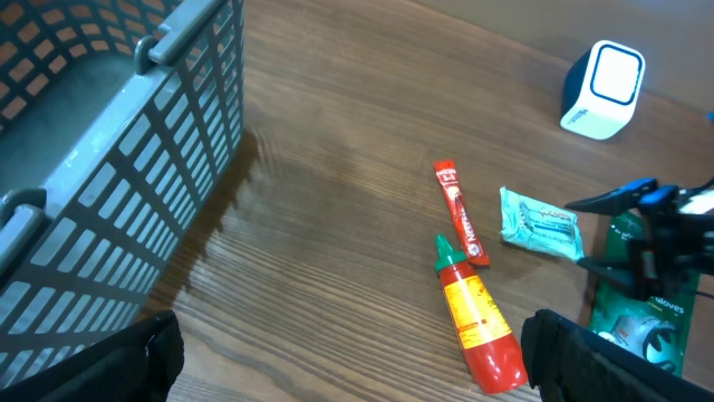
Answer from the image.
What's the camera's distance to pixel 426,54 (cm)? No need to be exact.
About 59 centimetres from the camera.
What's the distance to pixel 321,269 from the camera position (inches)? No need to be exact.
17 inches.
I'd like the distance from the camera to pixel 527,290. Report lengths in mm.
Looks like 472 millimetres.
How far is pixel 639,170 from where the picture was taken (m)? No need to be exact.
Roughly 0.58 metres.
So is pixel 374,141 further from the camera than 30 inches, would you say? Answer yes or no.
No.
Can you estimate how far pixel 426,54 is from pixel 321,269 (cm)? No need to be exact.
About 39 centimetres apart.
